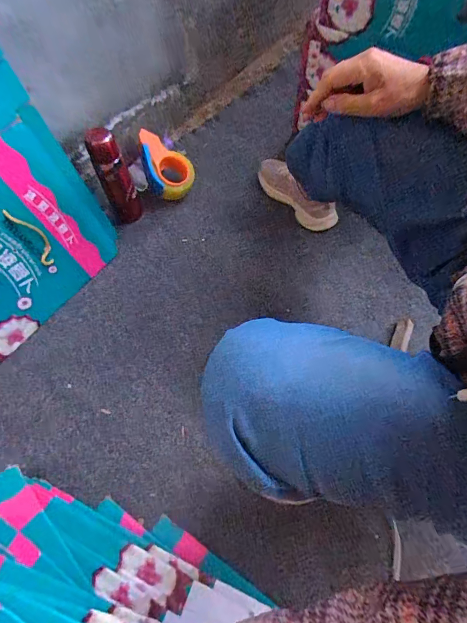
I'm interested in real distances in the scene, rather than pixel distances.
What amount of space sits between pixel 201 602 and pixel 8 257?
67.5cm

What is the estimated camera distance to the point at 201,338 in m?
0.76

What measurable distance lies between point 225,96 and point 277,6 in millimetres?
295

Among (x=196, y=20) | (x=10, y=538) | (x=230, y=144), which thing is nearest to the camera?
(x=10, y=538)

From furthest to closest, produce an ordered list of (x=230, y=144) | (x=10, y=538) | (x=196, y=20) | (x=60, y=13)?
(x=230, y=144) > (x=196, y=20) > (x=60, y=13) > (x=10, y=538)

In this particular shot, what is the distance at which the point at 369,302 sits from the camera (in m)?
0.79

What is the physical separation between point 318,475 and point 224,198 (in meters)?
0.81

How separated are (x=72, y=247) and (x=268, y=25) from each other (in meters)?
0.99

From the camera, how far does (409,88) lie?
1.199ft

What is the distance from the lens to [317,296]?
81.0 cm

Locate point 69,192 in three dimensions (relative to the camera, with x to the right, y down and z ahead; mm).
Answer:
(-340, -248, 727)

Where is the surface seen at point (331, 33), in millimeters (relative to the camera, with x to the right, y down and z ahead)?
(218, -617, 776)

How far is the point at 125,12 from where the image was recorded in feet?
2.37

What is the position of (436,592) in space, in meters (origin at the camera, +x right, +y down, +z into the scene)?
(0.132, 0.182, 0.235)

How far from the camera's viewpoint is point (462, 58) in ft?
1.12

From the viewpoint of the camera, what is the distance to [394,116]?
389 millimetres

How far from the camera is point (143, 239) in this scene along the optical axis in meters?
0.88

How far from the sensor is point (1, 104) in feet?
1.96

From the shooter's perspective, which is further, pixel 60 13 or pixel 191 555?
pixel 60 13

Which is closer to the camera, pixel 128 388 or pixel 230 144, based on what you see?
pixel 128 388

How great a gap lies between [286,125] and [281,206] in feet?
1.09

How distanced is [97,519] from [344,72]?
2.379 ft
